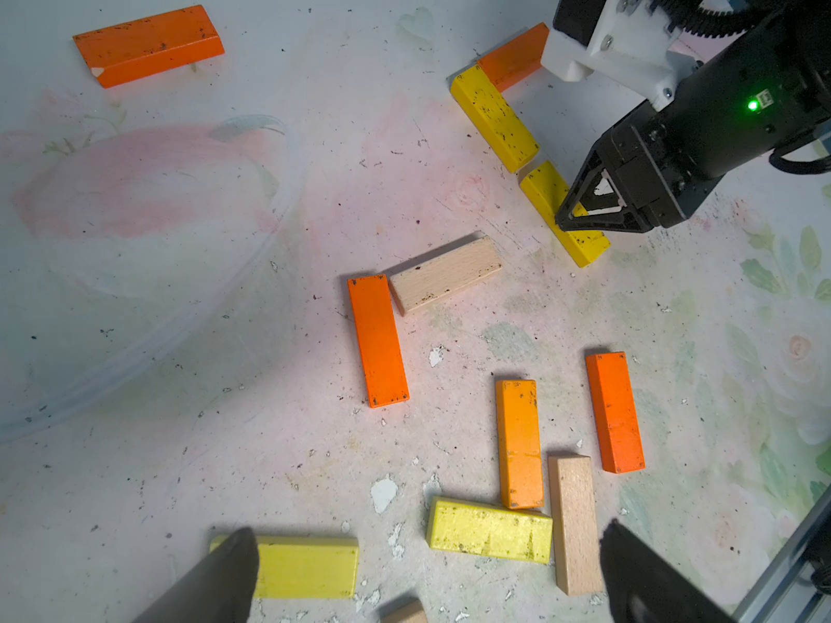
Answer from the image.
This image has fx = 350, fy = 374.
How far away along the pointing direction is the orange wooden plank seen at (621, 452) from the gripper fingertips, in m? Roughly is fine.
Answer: 0.14 meters.
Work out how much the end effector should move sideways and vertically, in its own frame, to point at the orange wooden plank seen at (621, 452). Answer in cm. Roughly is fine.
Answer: Right by 15 centimeters and down by 12 centimeters.
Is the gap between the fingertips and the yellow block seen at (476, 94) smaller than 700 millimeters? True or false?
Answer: True.
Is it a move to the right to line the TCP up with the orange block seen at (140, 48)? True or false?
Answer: False.
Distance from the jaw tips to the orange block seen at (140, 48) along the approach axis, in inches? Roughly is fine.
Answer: 10 inches.
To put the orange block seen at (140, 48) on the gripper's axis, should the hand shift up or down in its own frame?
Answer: Up.
